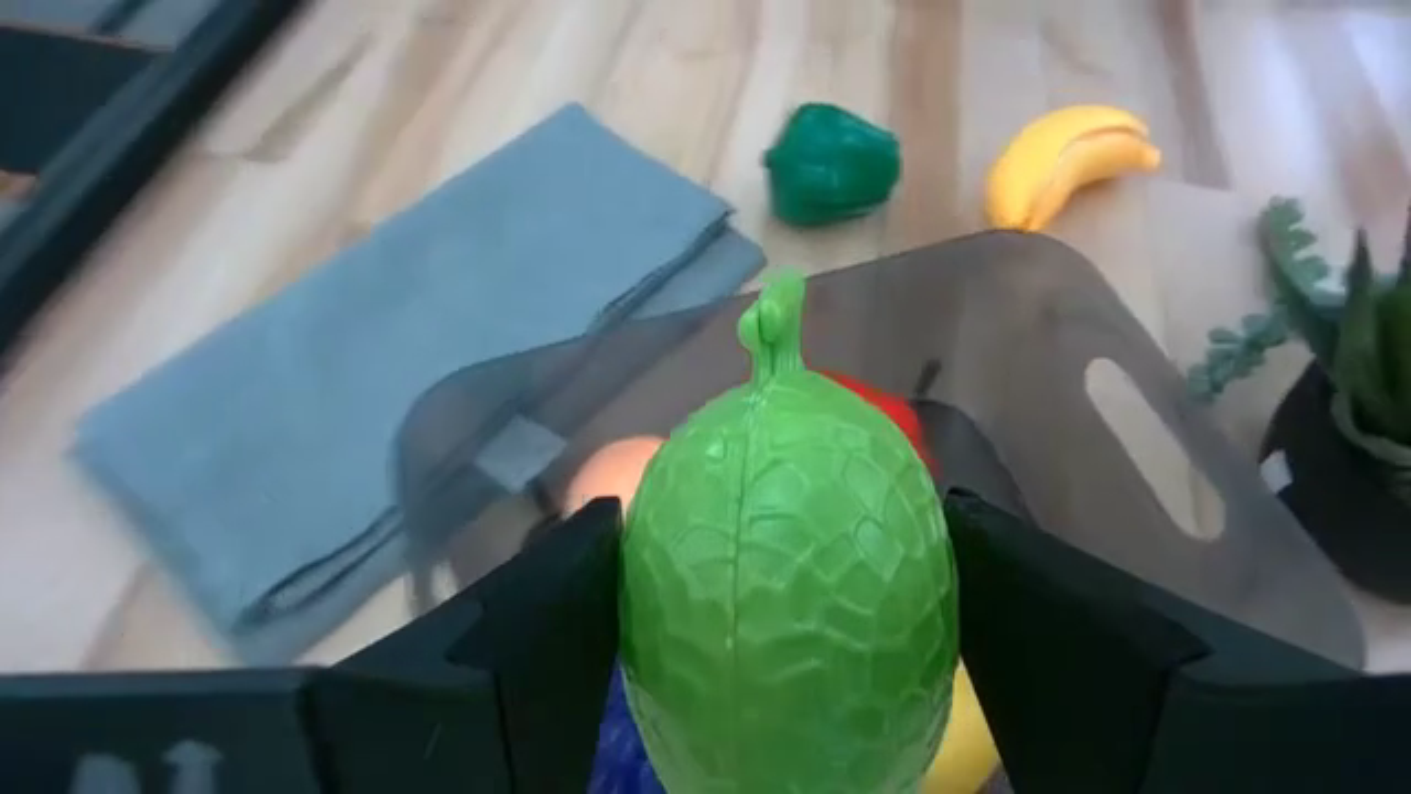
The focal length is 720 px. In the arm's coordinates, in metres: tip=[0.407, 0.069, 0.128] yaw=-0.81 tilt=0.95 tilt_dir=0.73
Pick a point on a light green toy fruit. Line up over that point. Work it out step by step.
Light green toy fruit: pixel (788, 578)
Where the gripper would land: (778, 528)
Error right in the image ≈ -0.003 m
Error up in the image ≈ -0.018 m
Image right, in the arm's axes = (cos(yaw), sin(yaw)) = (cos(-0.81), sin(-0.81)) = (0.689, -0.724)
Image up, in the arm's axes = (-sin(yaw), cos(yaw)) = (0.724, 0.689)
Move = error right × image right + error up × image up = -0.003 × (0.689, -0.724) + (-0.018) × (0.724, 0.689) = (-0.015, -0.010) m
Target = tip + move = (0.407, 0.069) + (-0.015, -0.010) = (0.392, 0.059) m
Distance to move = √((-0.015)² + (-0.010)²) = 0.018 m
Already lined up (within 0.02 m)? 0.018 < 0.02, so yes
